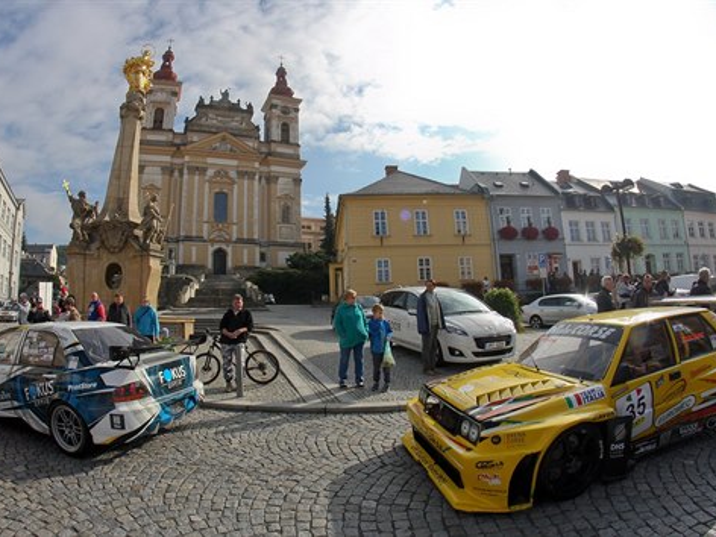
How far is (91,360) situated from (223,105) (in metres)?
62.6

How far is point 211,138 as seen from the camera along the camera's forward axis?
54808mm

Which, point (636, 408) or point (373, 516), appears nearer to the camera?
point (373, 516)

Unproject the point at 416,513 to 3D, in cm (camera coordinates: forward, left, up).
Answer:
(348, -44, -189)

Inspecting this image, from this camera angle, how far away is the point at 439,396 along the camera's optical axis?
4128 millimetres

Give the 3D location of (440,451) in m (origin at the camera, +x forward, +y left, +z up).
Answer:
(3.76, -0.67, -1.52)

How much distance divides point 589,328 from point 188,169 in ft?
183

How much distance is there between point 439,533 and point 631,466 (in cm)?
197

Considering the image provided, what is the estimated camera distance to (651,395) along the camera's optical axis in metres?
4.20

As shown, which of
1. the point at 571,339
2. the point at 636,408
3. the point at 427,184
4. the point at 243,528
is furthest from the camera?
the point at 427,184

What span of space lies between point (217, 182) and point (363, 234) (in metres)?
30.8

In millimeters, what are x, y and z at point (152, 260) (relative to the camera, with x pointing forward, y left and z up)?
(15116, 7379, 304)

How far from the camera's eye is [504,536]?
3.16 metres

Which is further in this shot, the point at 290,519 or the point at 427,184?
the point at 427,184

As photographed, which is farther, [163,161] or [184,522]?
[163,161]

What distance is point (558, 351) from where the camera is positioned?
15.7 ft

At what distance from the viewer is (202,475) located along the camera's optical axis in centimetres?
407

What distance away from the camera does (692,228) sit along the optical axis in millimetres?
45255

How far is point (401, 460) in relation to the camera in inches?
177

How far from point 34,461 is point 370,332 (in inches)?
192

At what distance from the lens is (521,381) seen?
4.15m

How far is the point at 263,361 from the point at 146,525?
5.07 metres

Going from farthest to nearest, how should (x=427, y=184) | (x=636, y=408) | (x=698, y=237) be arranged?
(x=698, y=237) > (x=427, y=184) > (x=636, y=408)
